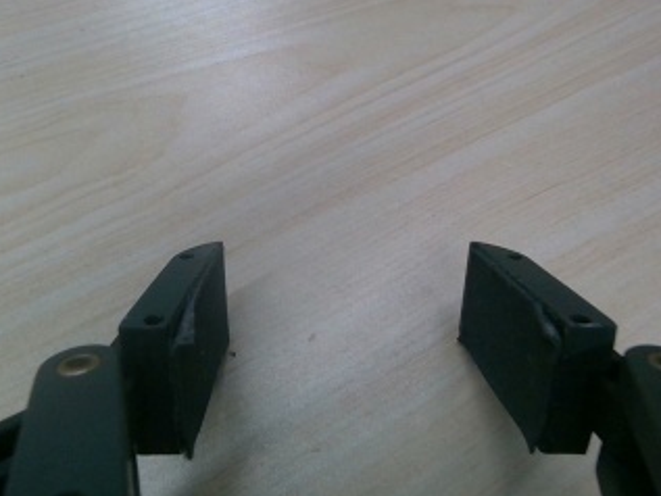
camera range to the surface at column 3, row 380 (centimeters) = 10
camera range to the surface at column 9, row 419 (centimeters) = 6
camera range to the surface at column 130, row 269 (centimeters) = 12
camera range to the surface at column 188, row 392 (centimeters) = 7
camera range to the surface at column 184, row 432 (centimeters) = 7
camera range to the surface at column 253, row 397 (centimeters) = 10
